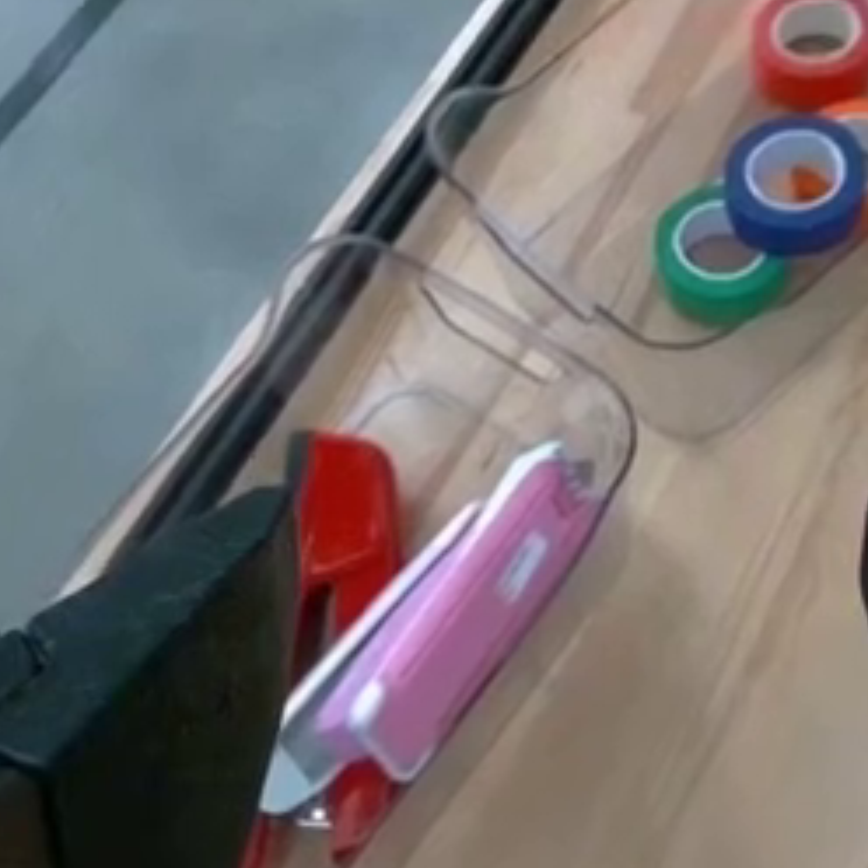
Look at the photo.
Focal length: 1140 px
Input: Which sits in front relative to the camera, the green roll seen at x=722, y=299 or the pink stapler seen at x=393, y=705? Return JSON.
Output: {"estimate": "pink stapler"}
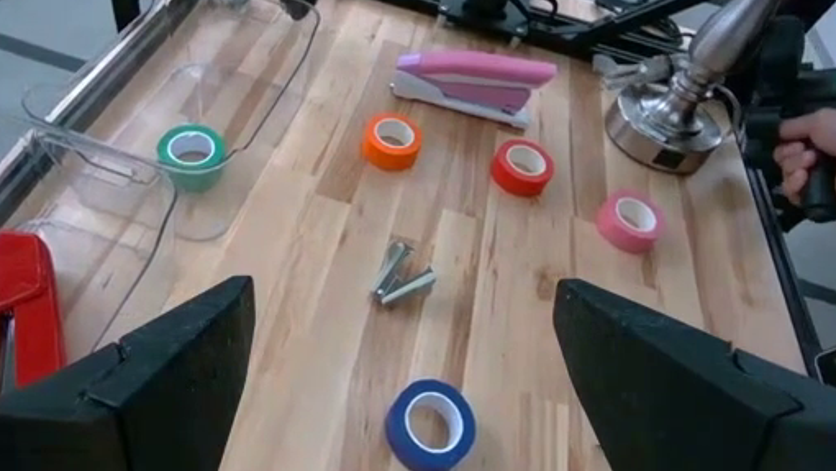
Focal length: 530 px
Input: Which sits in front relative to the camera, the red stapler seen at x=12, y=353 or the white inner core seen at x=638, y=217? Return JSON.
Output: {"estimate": "red stapler"}
